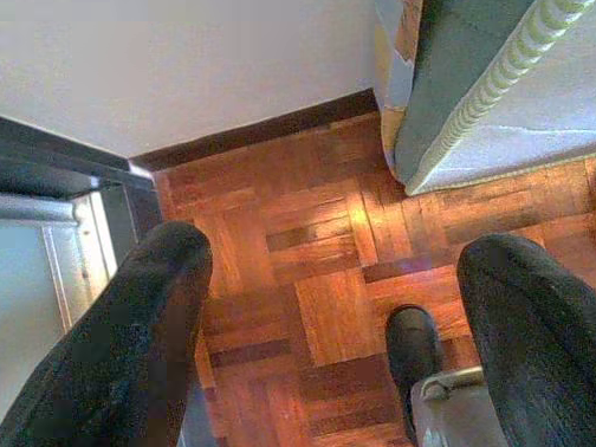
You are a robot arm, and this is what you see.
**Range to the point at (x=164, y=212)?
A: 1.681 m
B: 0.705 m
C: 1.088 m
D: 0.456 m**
B

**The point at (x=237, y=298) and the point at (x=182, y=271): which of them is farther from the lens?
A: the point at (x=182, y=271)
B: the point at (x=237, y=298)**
B

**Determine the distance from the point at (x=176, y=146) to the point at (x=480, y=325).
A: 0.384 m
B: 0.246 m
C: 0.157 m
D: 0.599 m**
D

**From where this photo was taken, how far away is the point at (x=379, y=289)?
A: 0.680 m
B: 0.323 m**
A

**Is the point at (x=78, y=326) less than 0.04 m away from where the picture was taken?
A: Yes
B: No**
B

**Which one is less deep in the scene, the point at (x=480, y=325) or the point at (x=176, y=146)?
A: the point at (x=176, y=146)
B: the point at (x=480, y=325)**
B

